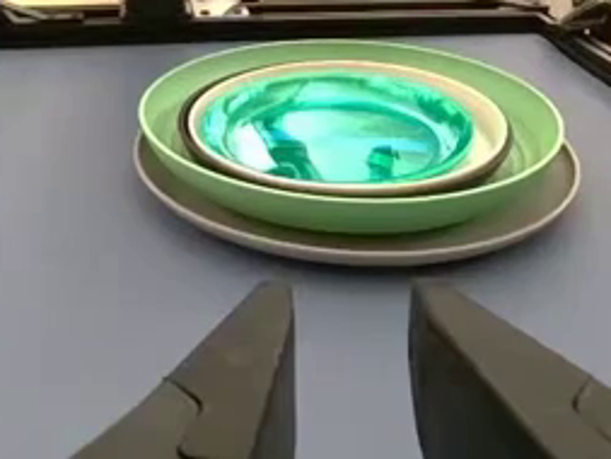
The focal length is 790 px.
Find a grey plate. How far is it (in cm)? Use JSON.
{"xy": [452, 242], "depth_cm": 38.2}
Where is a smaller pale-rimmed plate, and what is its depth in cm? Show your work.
Location: (484, 153)
Opposite edges: (184, 129), (510, 129)
Span in pixels = 510 - 184 = 326 px
True span: about 18.2 cm
Depth = focal length * true span / span in pixels = 790 * 18.2 / 326 = 44.1 cm
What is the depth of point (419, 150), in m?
0.443
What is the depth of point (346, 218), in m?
0.375
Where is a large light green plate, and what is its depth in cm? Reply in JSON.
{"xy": [373, 216], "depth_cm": 37.2}
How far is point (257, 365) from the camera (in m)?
0.078
